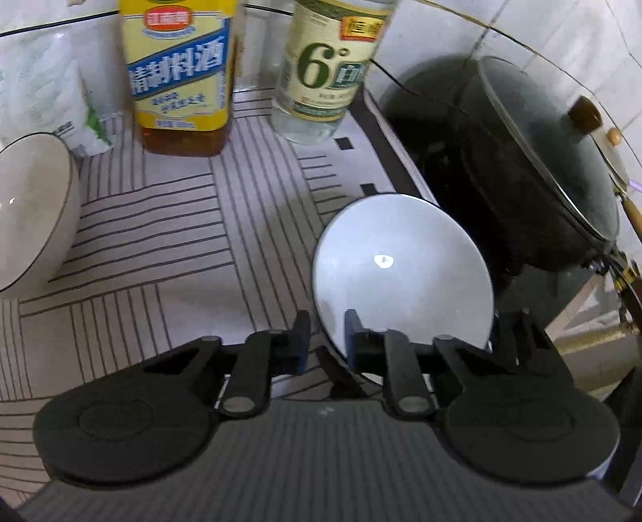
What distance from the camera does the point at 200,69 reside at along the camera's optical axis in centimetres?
15.1

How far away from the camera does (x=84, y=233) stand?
173mm

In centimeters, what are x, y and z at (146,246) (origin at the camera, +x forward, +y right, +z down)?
(18.5, -12.4, -0.2)

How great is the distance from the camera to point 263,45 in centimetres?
23.2

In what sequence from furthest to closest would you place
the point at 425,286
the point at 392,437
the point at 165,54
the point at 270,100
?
1. the point at 270,100
2. the point at 425,286
3. the point at 165,54
4. the point at 392,437

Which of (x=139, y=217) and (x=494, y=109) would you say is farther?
(x=494, y=109)

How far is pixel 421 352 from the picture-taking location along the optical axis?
8.8cm

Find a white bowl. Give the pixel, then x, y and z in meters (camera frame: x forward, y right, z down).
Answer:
(401,273), at (0.195, 0.052, 0.016)

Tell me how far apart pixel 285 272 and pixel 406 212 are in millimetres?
90

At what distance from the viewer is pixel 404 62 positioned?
30.7 cm

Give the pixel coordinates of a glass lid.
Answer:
(560, 148)

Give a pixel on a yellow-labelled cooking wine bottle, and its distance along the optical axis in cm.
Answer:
[180, 76], 15.2 cm

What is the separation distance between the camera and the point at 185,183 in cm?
21.4

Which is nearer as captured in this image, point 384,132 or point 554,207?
point 554,207

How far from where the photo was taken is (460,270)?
18.1 centimetres

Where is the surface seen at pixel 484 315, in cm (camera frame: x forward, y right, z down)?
(16.3, 9.9, 4.1)

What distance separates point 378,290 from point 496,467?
5.98 inches

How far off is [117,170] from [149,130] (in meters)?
0.047

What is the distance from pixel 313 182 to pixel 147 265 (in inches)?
5.71

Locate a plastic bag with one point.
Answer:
(40, 92)

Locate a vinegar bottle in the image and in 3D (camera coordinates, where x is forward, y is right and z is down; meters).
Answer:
(329, 68), at (0.184, 0.004, -0.127)

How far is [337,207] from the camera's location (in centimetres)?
24.3
